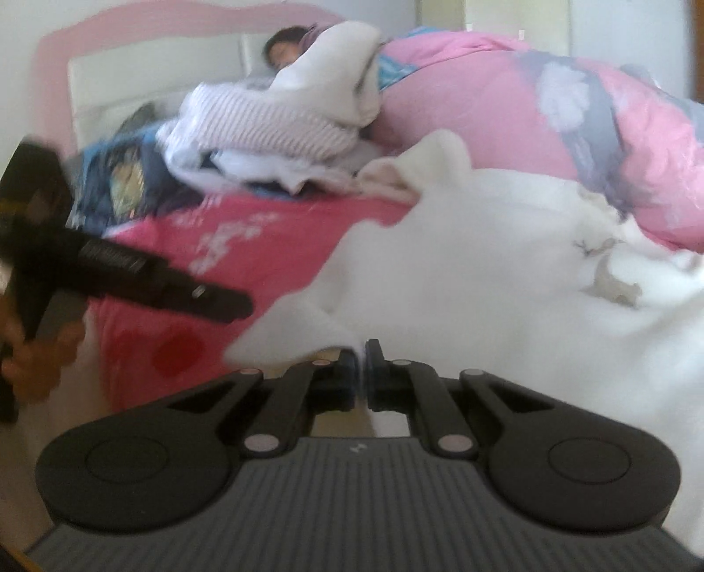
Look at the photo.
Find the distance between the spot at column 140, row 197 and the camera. 45.8 centimeters
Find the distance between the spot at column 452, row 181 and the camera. 44.0 centimeters
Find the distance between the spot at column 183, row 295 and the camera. 15.5 centimeters
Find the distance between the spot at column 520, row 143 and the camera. 44.0 centimeters
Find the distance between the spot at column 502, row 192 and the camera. 44.1 centimeters
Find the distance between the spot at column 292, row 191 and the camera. 47.0 centimeters
